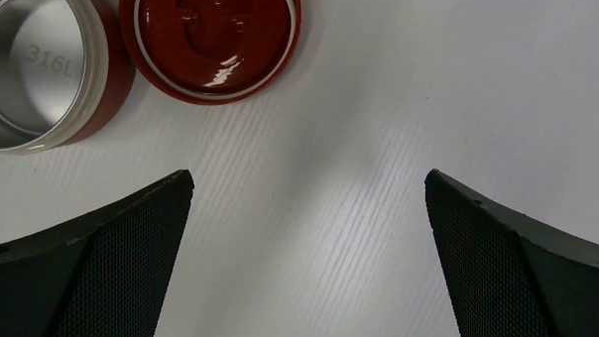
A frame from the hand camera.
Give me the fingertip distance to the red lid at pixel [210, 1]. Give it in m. The red lid at pixel [210, 1] is 0.16 meters away.
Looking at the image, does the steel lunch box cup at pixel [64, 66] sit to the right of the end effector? No.
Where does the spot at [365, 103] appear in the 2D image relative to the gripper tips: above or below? In the 2D image, the spot at [365, 103] is above the gripper tips.
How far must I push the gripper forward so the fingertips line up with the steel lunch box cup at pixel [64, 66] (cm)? Looks like 12 centimeters.
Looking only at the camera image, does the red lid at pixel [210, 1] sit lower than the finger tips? No.
